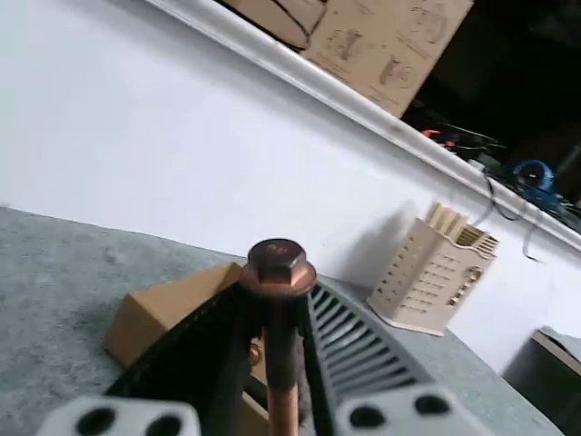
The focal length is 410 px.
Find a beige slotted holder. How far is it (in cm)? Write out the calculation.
Pixel: (435, 273)
Edge pixels: (396, 325), (467, 222)
Size in the image = √((467 - 396)² + (325 - 222)²) = 125 px
Real size ≈ 19.8 cm
Depth = focal length · real size / size in the image = 410 · 19.8 / 125 = 64.9 cm
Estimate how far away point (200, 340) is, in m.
0.10
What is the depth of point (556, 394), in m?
1.15
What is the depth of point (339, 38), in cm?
51.8
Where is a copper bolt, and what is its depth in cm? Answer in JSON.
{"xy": [277, 318], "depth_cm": 11.4}
